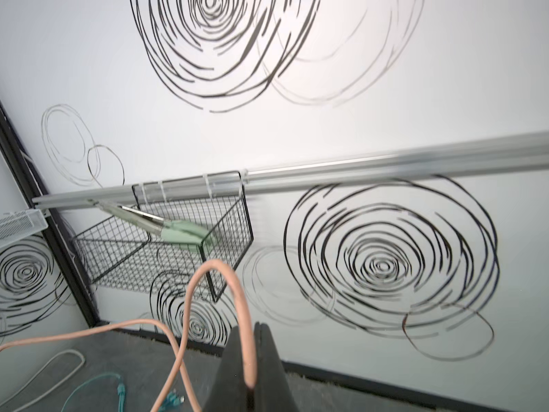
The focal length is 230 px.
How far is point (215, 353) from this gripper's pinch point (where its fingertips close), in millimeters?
606

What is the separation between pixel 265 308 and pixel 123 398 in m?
0.374

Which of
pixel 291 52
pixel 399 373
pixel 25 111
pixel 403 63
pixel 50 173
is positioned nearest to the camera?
pixel 403 63

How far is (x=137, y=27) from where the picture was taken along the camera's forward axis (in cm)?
38.0

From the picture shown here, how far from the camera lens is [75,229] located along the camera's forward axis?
0.664 m

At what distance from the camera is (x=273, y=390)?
6.3cm

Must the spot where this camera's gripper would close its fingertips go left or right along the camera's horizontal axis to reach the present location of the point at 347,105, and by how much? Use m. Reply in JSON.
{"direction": "right", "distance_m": 0.113}

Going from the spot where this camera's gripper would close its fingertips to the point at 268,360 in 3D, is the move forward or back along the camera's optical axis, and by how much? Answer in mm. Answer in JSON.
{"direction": "back", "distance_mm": 22}

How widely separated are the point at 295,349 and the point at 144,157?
537 millimetres

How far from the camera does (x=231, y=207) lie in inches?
16.49

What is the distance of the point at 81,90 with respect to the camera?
461mm

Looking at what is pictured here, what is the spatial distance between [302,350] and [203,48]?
0.606 metres

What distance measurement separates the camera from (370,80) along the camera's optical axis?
327 millimetres

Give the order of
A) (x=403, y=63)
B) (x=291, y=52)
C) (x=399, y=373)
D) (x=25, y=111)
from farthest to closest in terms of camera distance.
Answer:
1. (x=25, y=111)
2. (x=399, y=373)
3. (x=291, y=52)
4. (x=403, y=63)

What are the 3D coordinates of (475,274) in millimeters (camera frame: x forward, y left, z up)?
(390, -303, -97)

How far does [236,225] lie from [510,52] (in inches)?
17.17

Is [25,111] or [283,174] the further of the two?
[25,111]

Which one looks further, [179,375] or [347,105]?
[179,375]

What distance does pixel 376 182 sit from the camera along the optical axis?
0.377 metres

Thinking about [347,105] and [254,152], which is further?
[254,152]

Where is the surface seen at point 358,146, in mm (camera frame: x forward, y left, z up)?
(362, -123, 84)

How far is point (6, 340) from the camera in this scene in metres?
0.543

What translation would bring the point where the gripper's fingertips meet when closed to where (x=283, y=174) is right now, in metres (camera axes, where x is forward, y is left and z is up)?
(0.293, -0.023, 0.099)

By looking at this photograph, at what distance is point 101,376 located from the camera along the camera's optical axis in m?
0.546

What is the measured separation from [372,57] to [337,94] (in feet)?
0.185

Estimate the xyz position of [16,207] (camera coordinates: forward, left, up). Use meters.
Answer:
(0.579, 0.739, -0.003)

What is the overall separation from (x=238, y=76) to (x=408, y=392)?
62.6 centimetres
